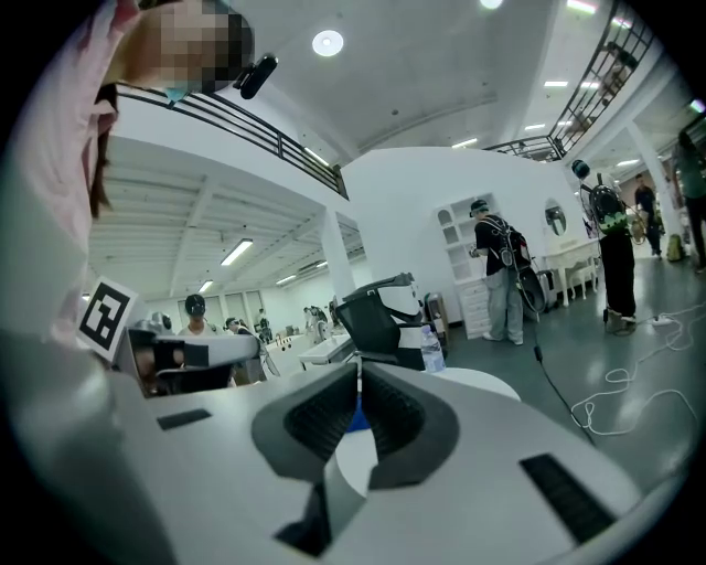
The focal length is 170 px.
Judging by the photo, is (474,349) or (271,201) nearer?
(474,349)

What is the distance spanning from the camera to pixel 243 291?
527.7 cm

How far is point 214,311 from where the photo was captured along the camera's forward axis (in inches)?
179.99

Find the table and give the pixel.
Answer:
(479, 386)

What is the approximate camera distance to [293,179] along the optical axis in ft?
5.844

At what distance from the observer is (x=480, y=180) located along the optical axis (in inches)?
81.26

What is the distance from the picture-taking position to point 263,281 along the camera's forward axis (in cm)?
575.4

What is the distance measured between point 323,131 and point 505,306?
4970 mm

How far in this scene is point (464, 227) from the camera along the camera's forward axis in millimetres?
2136

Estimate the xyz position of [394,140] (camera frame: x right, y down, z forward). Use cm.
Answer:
(124.3, -520.4, 502.7)

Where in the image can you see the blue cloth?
(355, 418)

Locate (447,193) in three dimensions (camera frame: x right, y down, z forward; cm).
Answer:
(139.6, -140.4, 232.4)

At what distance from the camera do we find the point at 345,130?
433.8cm

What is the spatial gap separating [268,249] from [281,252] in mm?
528

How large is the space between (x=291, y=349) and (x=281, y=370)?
22.80 inches

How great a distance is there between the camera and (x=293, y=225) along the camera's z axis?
302.6 centimetres

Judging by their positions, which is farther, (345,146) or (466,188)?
(345,146)

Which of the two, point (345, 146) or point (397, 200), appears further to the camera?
point (345, 146)

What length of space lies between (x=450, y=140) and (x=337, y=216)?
254.19 inches
